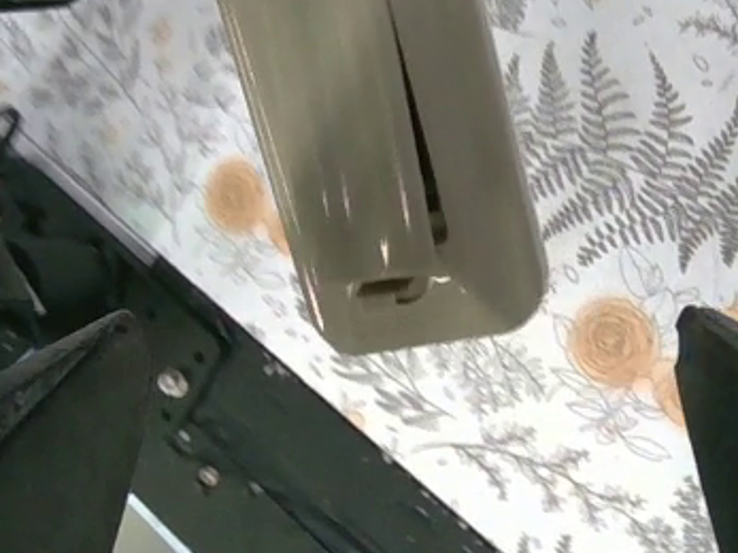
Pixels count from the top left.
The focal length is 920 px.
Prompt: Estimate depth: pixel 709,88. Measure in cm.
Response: 38.6 cm

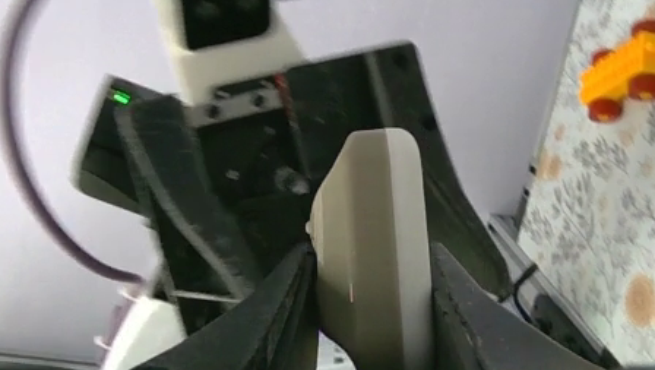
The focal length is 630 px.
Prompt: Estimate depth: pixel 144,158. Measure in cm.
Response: 24.1 cm

